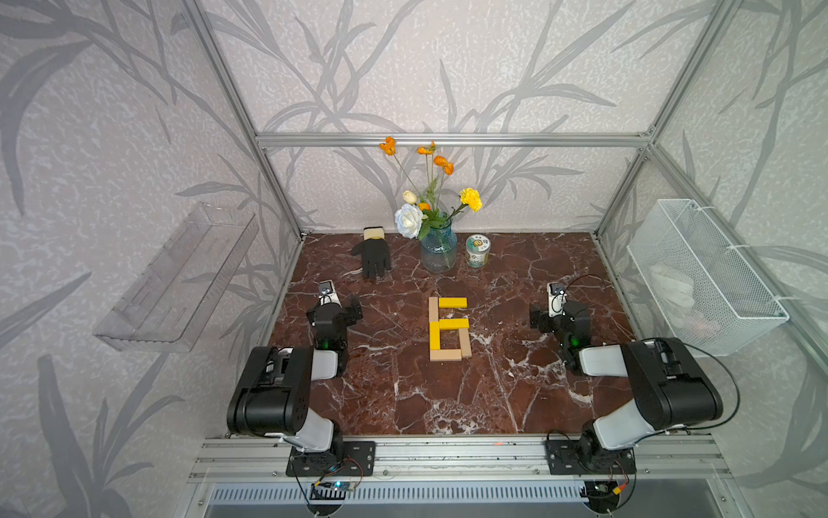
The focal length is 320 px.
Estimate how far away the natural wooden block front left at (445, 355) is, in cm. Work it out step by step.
True span ≈ 9.2 cm
Edges: (429, 355), (461, 355)
Apparent span = 461 - 429 = 32 px
Distance = focal length * true span / apparent span = 320 * 9.2 / 32 = 92.0 cm
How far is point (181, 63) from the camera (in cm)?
71.1
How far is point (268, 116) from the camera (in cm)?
92.2
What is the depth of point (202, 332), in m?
0.615
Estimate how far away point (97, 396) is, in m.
0.539
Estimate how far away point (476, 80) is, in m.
0.859
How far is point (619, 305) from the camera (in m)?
1.039
